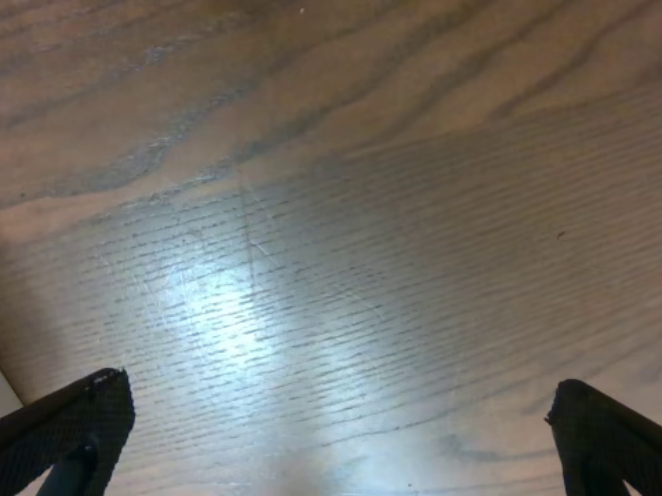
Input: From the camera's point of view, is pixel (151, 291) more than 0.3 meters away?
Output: no
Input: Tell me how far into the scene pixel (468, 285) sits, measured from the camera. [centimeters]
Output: From the viewpoint of this photo, pixel (468, 285) is 22.7 centimeters away.
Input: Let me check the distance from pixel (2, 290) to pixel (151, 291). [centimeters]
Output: Straight-line distance, pixel (2, 290) to pixel (151, 291): 6.8 centimeters.
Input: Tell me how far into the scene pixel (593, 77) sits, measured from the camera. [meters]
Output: The range from the camera to pixel (593, 77) is 0.189 meters.
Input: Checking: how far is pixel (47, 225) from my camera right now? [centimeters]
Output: Pixel (47, 225) appears at a camera distance of 19.9 centimeters.
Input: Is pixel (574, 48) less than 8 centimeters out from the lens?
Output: no
